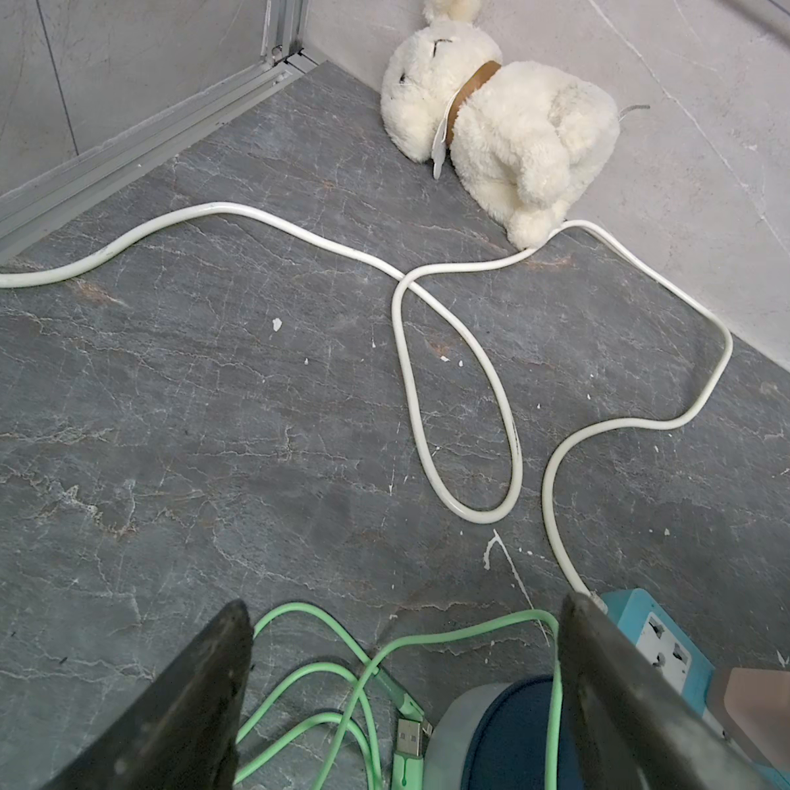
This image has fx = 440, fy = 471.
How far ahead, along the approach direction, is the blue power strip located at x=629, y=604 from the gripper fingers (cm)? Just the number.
11.9
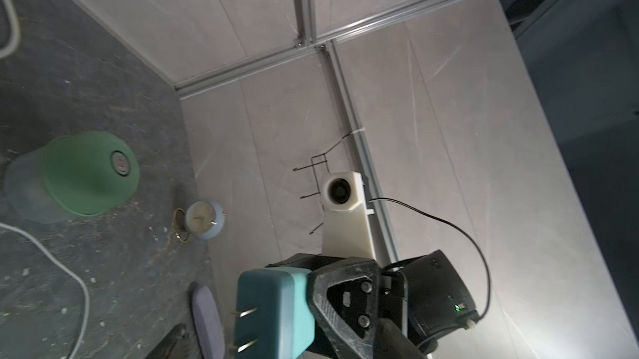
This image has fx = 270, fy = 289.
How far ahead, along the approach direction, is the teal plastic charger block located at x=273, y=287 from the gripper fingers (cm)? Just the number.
2.6
